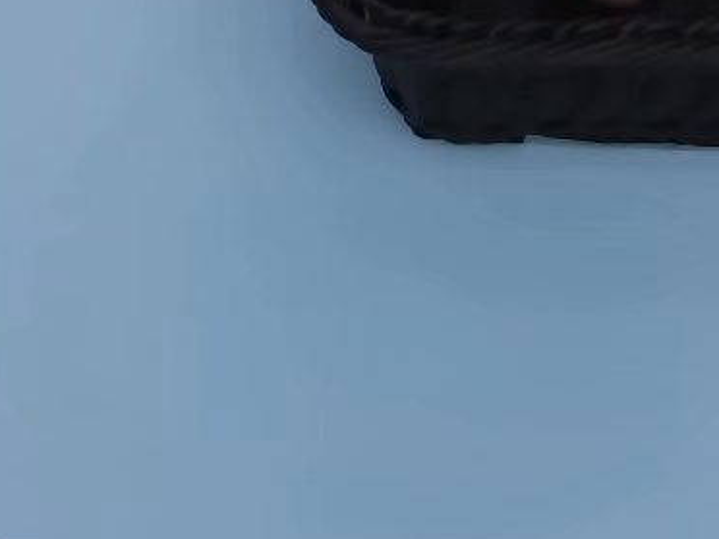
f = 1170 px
Can you estimate how far the dark basket seen at (661, 74) is from pixel (84, 242), in cm? Just the number.
21.5
Need to know the nearer one: the dark basket seen at (661, 74) or pixel (219, 188).
dark basket seen at (661, 74)
Length of the straight line joining pixel (356, 248) and pixel (161, 352), in cm? Just the number.
8.0
